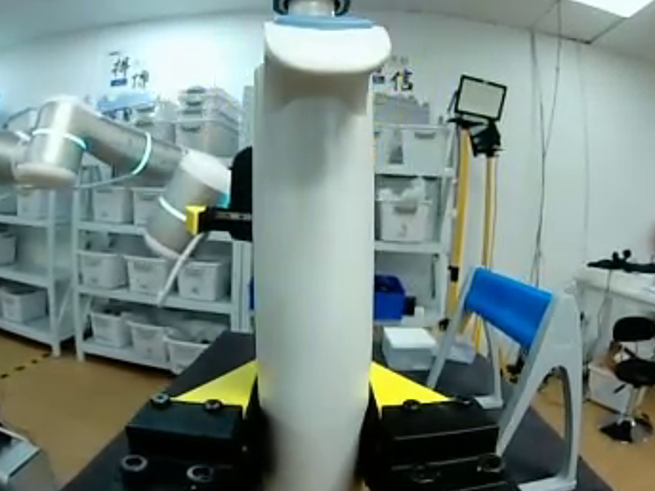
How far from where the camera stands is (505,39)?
2.582m

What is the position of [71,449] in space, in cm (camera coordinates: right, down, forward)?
(-112.6, 93.9, 136.4)

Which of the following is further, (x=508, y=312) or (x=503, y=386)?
(x=503, y=386)

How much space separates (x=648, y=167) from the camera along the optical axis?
260.2 centimetres

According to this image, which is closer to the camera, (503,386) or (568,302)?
(568,302)

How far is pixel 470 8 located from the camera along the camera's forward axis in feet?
7.947

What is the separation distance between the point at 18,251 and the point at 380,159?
10.197 ft

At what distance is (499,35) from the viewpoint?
101.65 inches

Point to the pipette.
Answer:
(312, 327)

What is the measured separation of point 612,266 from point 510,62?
165.3cm

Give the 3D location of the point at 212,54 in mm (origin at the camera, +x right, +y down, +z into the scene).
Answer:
(-853, -1417, 2682)

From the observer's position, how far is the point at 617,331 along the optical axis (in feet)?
5.884

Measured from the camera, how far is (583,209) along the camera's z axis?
2.653m

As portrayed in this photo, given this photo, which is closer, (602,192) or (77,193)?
(77,193)

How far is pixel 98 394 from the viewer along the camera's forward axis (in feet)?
6.336

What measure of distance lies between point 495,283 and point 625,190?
3061mm

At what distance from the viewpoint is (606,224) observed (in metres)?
2.655

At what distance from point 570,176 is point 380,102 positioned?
5.109ft
